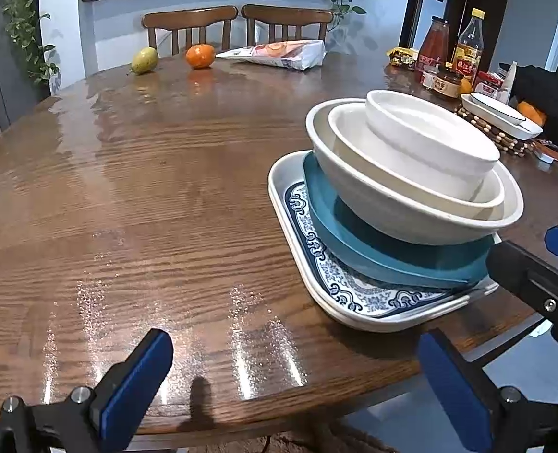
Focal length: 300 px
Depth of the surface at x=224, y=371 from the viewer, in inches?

I'd say 4.9 in.

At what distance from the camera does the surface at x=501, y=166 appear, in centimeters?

The depth is 15.6 cm.

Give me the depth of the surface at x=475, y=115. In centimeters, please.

Looks like 37.9 cm.

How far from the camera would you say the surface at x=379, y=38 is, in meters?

Estimated at 1.412 m.

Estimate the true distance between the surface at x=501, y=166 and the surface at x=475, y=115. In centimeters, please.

Roughly 31.3 cm.

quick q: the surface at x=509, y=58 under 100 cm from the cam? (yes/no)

No

